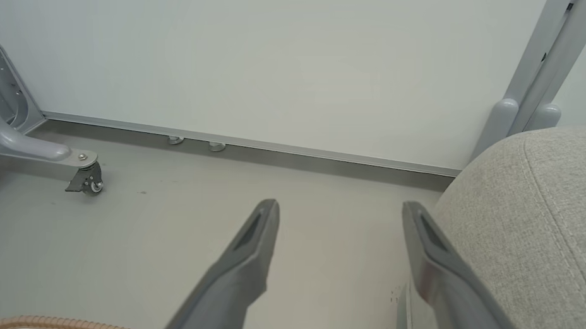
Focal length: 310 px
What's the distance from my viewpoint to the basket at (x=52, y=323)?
31.8 cm
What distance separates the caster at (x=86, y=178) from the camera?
65.4 cm
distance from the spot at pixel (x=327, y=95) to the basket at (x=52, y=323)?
49.1 cm
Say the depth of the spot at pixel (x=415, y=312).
30.3 cm
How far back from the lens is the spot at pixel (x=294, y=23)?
52.0 cm
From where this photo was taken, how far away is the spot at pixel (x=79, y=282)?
52.6 cm
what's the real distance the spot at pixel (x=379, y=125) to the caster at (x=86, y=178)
57.8 cm
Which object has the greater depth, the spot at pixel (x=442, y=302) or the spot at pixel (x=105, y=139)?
The spot at pixel (x=105, y=139)
